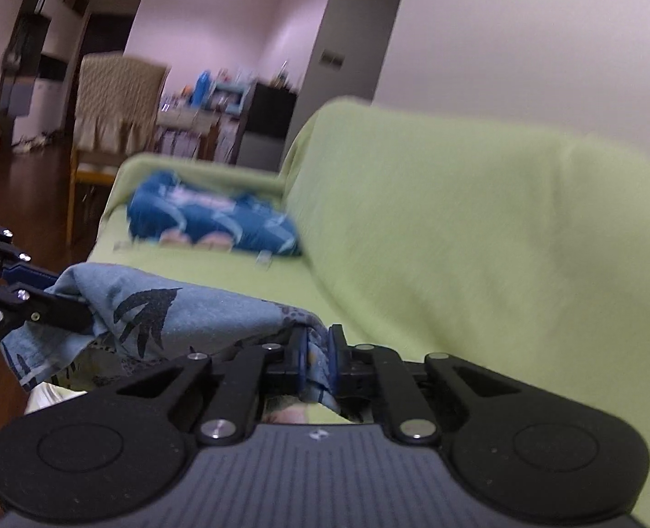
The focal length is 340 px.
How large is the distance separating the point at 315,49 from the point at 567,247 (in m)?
2.096

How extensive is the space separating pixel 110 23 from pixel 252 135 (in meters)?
3.113

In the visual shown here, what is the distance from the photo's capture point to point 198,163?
0.998 m

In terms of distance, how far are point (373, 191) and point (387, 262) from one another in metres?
0.159

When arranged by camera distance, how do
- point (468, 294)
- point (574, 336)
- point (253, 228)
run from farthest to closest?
1. point (253, 228)
2. point (468, 294)
3. point (574, 336)

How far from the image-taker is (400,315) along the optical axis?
578 mm

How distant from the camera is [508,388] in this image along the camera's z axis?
0.070 m

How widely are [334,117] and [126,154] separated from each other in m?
0.882

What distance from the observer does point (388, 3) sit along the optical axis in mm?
1863

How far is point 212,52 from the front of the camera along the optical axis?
2.839 m

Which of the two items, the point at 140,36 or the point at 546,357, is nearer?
the point at 546,357

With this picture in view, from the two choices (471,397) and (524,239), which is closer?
(471,397)

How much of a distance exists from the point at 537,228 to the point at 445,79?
0.748 meters

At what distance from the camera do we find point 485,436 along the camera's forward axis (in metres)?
0.053

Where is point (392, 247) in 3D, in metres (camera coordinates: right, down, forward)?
(0.122, -0.030, 0.610)

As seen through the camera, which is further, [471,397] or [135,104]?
[135,104]

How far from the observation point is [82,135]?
1.076 meters

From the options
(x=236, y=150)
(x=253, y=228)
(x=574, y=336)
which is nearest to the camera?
(x=574, y=336)

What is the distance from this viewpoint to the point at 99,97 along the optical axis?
3.421ft

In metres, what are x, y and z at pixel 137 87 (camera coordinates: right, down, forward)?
(-0.762, -0.713, 1.106)

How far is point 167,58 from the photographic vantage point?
8.885 ft

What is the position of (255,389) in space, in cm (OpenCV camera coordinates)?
(-1.6, 2.9, 7.4)

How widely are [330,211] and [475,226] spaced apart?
393 millimetres
